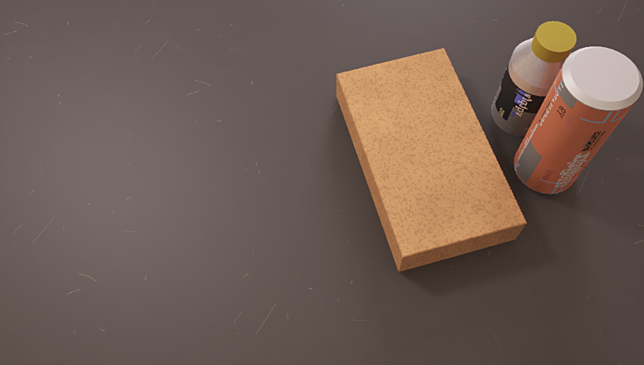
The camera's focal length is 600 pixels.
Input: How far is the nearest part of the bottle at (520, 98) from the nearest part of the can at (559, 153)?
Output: Roughly 0.7 cm.
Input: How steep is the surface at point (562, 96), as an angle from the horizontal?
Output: Roughly 90 deg.
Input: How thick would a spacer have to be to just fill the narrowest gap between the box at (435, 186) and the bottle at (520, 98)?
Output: Roughly 2.9 cm.
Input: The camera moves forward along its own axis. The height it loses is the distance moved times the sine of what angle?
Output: Roughly 63 deg.
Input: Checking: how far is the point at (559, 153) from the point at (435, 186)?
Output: Roughly 9.5 cm.
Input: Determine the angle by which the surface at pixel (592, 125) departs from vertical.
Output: Roughly 0 deg.
